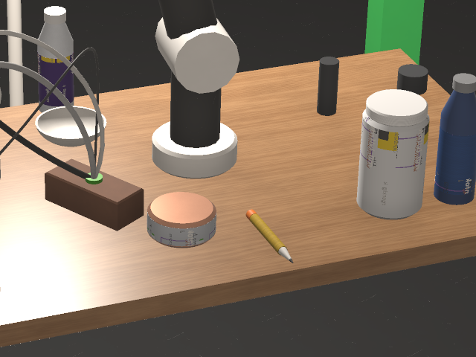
The can located at (181, 219) is at a depth of 2.38 meters.
A straight line from the can located at (181, 219) to the cylinder located at (413, 78) would be 0.53 meters long.
Relative to the camera, the jar located at (393, 154) sits at a depth of 2.41 meters.
The cylinder located at (413, 78) appears at a camera distance of 2.76 meters.
The distance from the camera to the surface at (423, 122) comes out to 2.42 meters.
The distance between the lens and the bowl located at (65, 126) is 2.65 meters.
Depth-wise, the surface at (297, 30) exceeds the surface at (72, 353) by 1.23 meters.
A string stretched from the bowl located at (65, 126) to the jar located at (393, 154) would measure 0.49 meters.
